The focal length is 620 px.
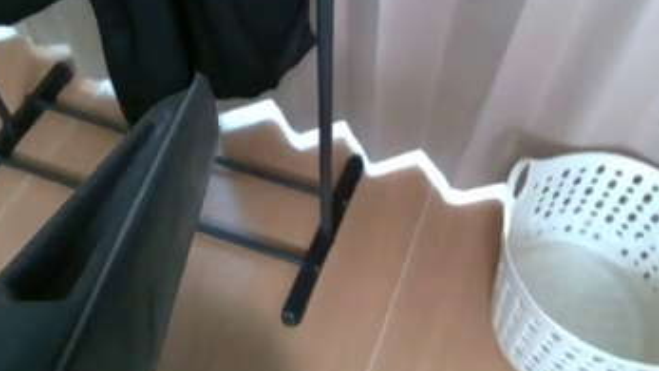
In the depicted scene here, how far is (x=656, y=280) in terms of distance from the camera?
3.903ft

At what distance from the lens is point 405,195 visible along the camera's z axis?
1.334m

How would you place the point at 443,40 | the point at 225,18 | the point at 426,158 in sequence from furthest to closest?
the point at 426,158 → the point at 443,40 → the point at 225,18

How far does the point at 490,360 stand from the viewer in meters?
1.169

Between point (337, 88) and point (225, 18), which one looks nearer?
point (225, 18)

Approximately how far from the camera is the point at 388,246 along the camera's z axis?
127.3 cm

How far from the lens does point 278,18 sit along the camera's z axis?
84.3 cm

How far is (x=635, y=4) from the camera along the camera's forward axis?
2.733 ft

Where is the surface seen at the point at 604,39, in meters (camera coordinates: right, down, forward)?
(0.437, -0.231, 0.912)

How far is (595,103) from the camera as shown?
3.404ft

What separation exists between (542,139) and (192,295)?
2.425 feet

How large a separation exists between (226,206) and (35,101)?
50.7 centimetres

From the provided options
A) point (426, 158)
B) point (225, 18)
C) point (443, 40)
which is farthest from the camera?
point (426, 158)

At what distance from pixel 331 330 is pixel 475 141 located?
467mm

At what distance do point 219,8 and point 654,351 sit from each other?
1019 millimetres

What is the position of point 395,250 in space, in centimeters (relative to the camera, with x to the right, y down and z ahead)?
(14.1, 13.2, 127.1)

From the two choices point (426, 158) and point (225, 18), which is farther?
point (426, 158)

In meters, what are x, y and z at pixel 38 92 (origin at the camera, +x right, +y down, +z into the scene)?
(-0.644, -0.211, 1.426)

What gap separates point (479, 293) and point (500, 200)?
8.78 inches

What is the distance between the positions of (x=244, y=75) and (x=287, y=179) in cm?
44.6

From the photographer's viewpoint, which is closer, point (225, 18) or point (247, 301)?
point (225, 18)

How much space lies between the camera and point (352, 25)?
1110mm

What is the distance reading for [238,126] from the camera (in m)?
1.410
